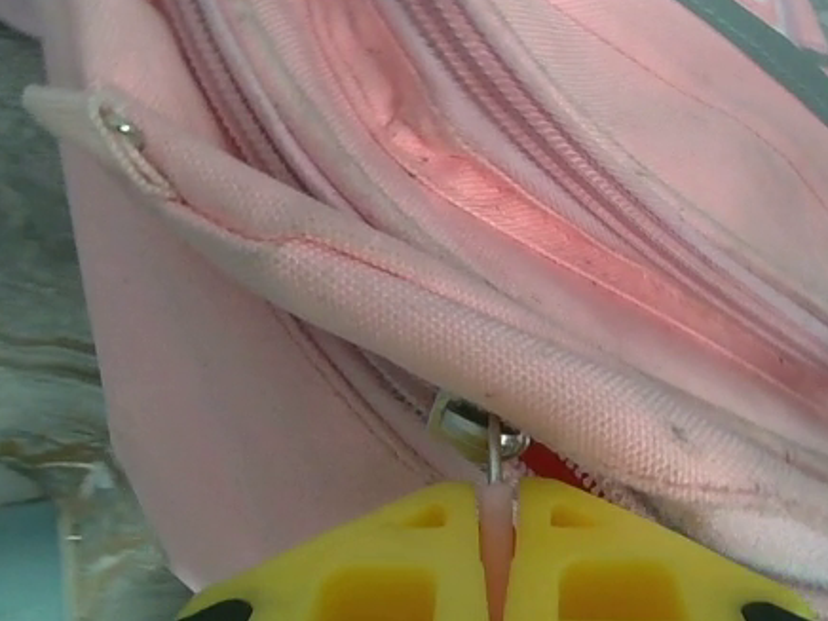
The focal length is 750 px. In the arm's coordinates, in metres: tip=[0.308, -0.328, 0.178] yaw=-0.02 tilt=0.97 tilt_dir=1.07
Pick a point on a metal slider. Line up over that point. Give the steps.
Metal slider: pixel (485, 426)
Spot straight below the gripper: (192, 533)
Error right in the image ≈ -0.001 m
Error up in the image ≈ 0.013 m
Image right, in the arm's axes = (cos(yaw), sin(yaw)) = (cos(-0.02), sin(-0.02)) = (1.000, -0.020)
Image up, in the arm's axes = (-sin(yaw), cos(yaw)) = (0.020, 1.000)
Move = error right * image right + error up * image up = -0.001 * (1.000, -0.020) + 0.013 * (0.020, 1.000) = (-0.001, 0.013) m
Goal = tip + move = (0.308, -0.328) + (-0.001, 0.013) = (0.307, -0.315) m
Length of the move = sqrt((-0.001)^2 + 0.013^2) = 0.013 m
Lined up before the move (within 0.02 m)? 0.013 < 0.02, so yes
